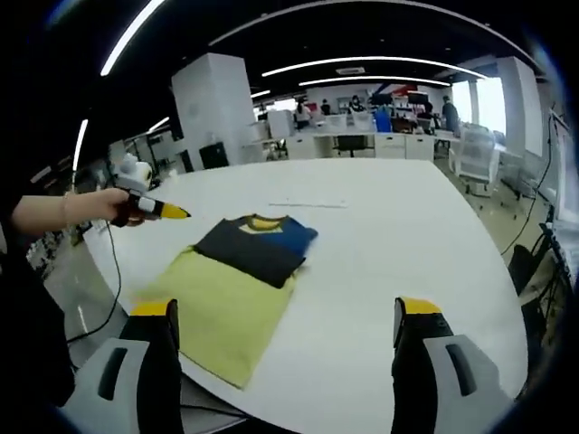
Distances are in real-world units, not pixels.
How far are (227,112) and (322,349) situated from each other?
332.1 cm

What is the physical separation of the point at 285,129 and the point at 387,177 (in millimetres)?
2101

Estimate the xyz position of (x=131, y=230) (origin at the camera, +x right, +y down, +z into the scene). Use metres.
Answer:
(-0.800, 0.066, 0.756)

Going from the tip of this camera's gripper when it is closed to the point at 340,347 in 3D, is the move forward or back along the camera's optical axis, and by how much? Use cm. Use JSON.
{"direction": "forward", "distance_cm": 9.7}

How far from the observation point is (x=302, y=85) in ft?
18.852

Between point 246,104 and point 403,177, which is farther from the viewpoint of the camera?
point 246,104

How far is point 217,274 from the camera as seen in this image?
407 mm

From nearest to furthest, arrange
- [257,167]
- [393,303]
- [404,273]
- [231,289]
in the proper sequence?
[393,303] < [404,273] < [231,289] < [257,167]

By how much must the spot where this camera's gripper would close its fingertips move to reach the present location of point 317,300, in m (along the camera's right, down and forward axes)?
(0.045, 0.091, 0.184)

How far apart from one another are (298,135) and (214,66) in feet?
6.310

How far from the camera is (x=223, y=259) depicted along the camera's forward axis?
17.75 inches

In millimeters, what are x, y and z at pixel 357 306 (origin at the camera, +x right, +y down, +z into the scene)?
(121, 151, 281)

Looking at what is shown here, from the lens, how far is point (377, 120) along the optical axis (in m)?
2.026

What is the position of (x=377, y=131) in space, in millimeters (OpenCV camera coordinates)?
(1186, -1112, 2099)

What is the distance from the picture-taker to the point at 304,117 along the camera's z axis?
14.407 ft

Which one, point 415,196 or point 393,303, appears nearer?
point 393,303

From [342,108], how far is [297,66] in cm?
245.7

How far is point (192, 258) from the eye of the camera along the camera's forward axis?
473 millimetres

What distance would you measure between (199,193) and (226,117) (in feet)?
7.715

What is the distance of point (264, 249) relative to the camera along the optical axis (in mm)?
453

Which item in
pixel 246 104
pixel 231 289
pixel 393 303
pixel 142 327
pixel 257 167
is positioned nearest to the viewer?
pixel 142 327

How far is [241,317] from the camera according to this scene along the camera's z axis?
30.0 cm

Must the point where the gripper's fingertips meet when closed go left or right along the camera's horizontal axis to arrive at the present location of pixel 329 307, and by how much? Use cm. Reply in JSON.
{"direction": "right", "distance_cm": 6.3}

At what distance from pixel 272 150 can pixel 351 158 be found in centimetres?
316.4

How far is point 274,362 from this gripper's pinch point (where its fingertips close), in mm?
185

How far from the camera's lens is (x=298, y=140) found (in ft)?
7.970
